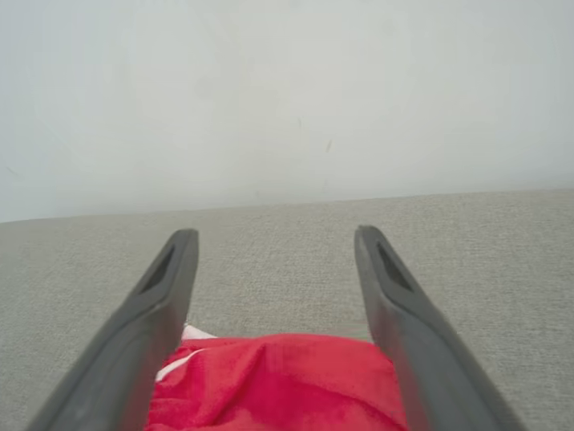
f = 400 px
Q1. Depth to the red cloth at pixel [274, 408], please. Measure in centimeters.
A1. The red cloth at pixel [274, 408] sits about 16.5 cm away.

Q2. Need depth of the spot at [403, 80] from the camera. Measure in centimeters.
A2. Roughly 46.3 cm.

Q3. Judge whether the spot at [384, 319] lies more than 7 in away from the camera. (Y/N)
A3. N.

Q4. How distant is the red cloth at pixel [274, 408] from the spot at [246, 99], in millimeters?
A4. Around 434 mm.

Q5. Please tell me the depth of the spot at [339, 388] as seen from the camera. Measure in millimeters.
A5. 161 mm or so.

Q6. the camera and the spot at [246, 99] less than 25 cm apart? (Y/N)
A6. N.

